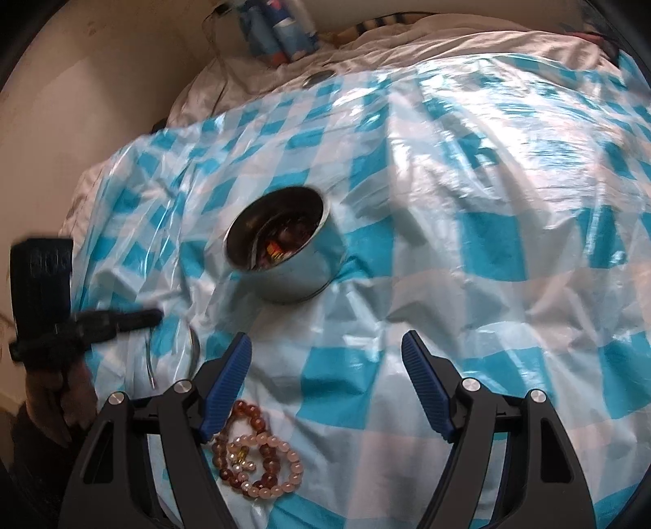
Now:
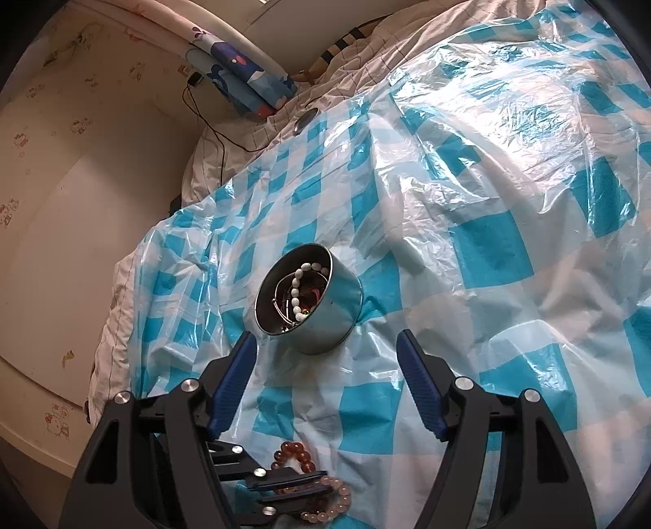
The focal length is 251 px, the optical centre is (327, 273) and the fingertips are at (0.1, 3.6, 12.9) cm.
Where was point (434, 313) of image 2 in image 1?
[429, 287]
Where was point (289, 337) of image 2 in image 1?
[255, 280]
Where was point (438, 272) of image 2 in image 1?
[439, 249]
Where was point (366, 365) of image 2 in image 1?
[340, 327]
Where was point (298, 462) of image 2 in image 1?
[252, 428]
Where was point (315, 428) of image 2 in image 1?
[269, 387]
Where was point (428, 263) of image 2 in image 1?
[431, 237]
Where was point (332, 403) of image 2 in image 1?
[294, 363]
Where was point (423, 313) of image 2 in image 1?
[415, 284]
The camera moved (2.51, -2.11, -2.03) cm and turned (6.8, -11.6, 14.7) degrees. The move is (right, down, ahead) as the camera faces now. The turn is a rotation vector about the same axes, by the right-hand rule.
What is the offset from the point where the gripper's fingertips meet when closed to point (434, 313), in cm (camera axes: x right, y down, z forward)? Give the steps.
Match in image 1: (429, 287)
Lens distortion: small
Without the rotation = (429, 287) rotated by (-6.8, 11.6, -14.7) degrees = (499, 283)
Shift in x = 499 - 434 = 65 px
Pixels from centre = 499 - 327 = 172 px
Depth = (focal length · move right - pixels from centre · move ahead) / shift = (251 · 2.51 - 172 · (-2.03)) / 65 = (630.01 - (-349.16)) / 65 = 979.17 / 65 = 15.1 cm
Right of the camera ≈ 7.0 cm
Down from the camera ≈ 2.6 cm
Offset = (right, down, depth) - fingertips = (7.0, 2.6, 15.1) - (0.1, 3.6, 12.9) = (6.9, -1.0, 2.2) cm
If I closed now, would that point be between the fingertips? no
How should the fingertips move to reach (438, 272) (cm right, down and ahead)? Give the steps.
Match in image 1: (439, 249)
Lens distortion: small
Without the rotation = (439, 249) rotated by (-6.8, 11.6, -14.7) degrees = (497, 240)
Shift in x = 497 - 438 = 59 px
Pixels from centre = 497 - 327 = 170 px
Depth = (focal length · move right - pixels from centre · move ahead) / shift = (251 · 2.51 - 170 · (-2.03)) / 59 = (630.01 - (-345.1)) / 59 = 975.11 / 59 = 16.5 cm
Right of the camera ≈ 7.9 cm
Down from the camera ≈ 0.0 cm
Offset = (right, down, depth) - fingertips = (7.9, 0.0, 16.5) - (0.1, 3.6, 12.9) = (7.8, -3.6, 3.6) cm
If I closed now, would that point be between the fingertips? no
